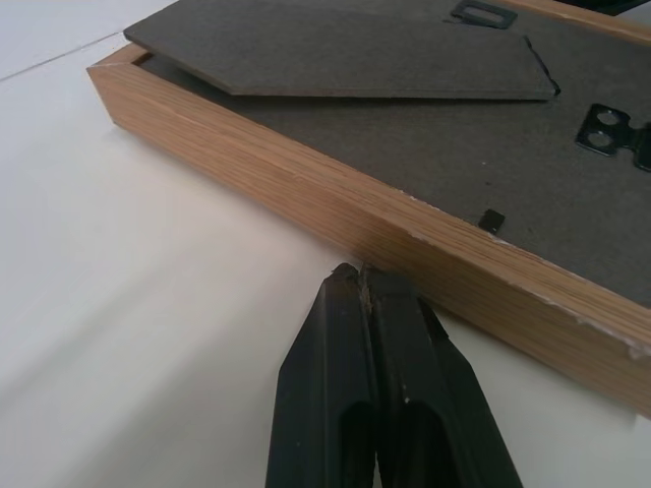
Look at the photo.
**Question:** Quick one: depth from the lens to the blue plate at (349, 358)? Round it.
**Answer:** The camera can't see the blue plate from here.

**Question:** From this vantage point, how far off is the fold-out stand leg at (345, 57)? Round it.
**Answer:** 11 centimetres

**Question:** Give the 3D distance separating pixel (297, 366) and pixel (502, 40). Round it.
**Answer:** 13 centimetres

